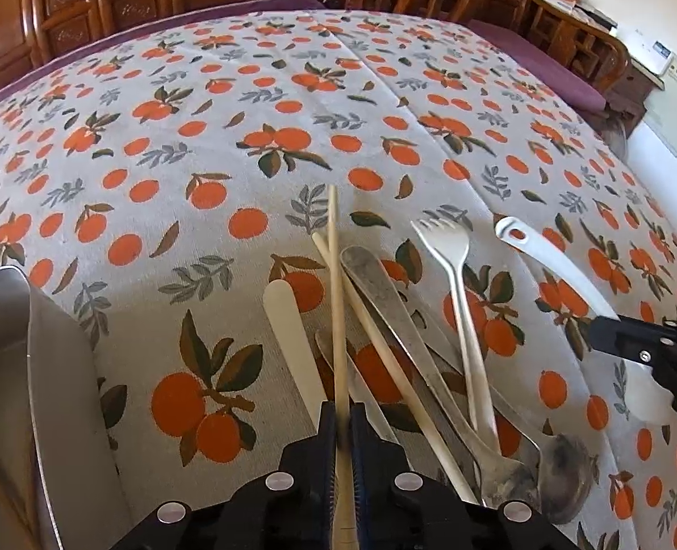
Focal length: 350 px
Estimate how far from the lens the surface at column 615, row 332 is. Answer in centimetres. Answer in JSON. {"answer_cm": 13.8}
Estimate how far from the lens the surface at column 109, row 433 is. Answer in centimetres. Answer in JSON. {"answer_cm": 11.6}
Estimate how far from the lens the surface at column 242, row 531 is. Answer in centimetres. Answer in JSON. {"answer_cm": 5.5}
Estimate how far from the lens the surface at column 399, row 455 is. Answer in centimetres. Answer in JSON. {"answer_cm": 8.6}
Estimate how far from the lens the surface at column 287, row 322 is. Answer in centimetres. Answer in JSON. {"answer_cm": 15.2}
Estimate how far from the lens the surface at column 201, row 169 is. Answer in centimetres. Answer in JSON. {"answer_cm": 20.2}
